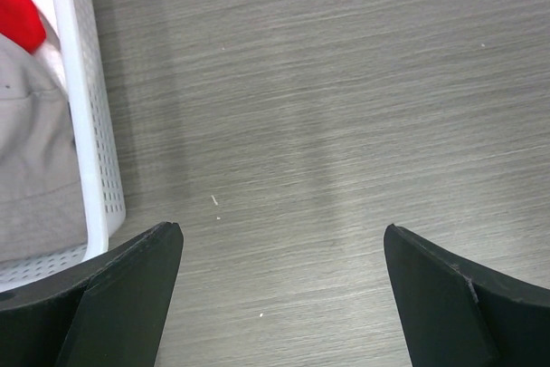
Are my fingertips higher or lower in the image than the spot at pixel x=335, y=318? The fingertips are higher in the image.
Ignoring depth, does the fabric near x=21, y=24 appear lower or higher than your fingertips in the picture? The fabric near x=21, y=24 is higher in the picture.
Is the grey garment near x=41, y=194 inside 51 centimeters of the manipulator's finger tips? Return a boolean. true
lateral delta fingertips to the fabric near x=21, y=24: In the left-right direction, the fabric near x=21, y=24 is displaced from the claw by 19.4 centimeters to the left.
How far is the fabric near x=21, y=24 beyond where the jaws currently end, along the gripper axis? For the fingertips to be even with the fabric near x=21, y=24, the arm must advance 18.0 centimeters.
